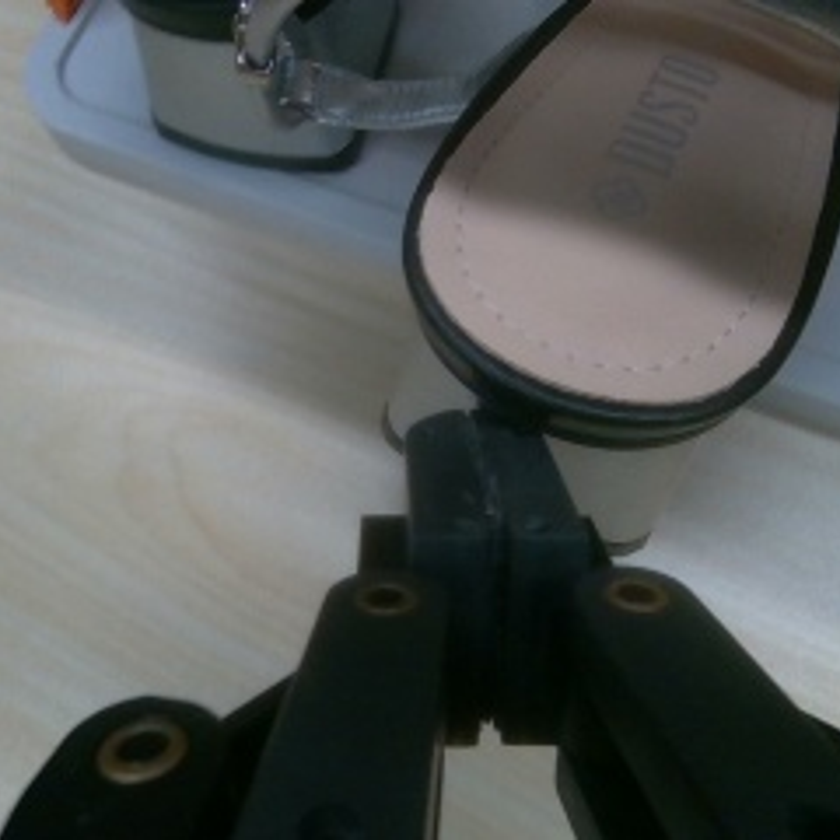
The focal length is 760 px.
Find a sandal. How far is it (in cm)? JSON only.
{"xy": [663, 141], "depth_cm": 11.2}
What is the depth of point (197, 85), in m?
0.16
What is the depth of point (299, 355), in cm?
18.0
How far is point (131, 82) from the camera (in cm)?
19.2
